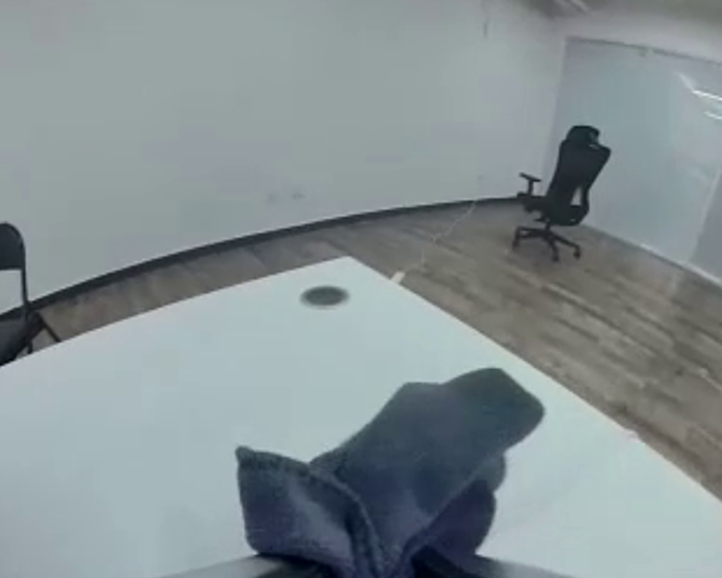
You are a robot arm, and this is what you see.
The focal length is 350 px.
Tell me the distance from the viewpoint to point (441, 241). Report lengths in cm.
Roughly 299.6 cm.

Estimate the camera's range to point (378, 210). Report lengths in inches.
Roughly 135.4 in.

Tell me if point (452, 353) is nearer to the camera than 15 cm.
No.

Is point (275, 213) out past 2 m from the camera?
Yes.

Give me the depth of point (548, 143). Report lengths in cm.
Roughly 422.1 cm.

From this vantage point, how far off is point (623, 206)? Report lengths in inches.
Roughly 140.7 in.

